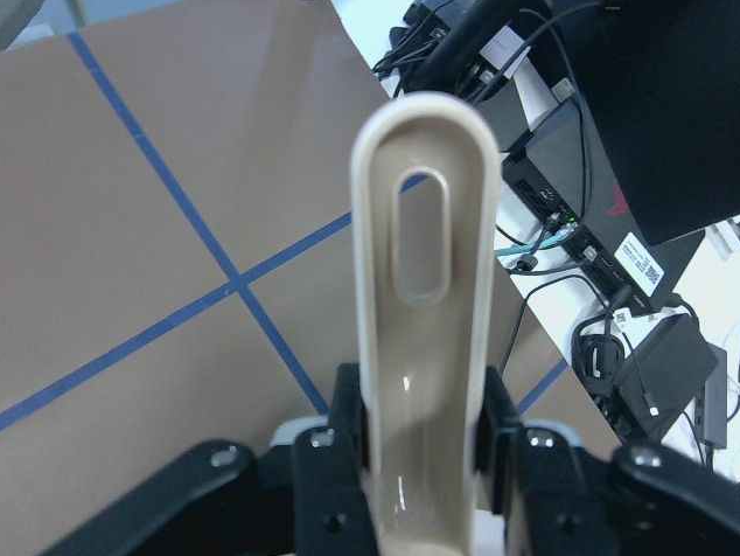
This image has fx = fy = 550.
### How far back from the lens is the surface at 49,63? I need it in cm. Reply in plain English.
41.8 centimetres, roughly.

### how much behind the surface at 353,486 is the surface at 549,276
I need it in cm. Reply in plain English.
Roughly 54.7 centimetres.

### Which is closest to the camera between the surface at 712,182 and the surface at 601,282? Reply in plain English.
The surface at 712,182 is closer.

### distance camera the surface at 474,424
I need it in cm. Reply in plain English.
The surface at 474,424 sits about 14.0 centimetres away.

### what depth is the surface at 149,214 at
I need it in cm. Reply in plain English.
The camera is 42.4 centimetres from the surface at 149,214.

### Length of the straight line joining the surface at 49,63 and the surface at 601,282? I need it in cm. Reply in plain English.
They're about 59.8 centimetres apart.

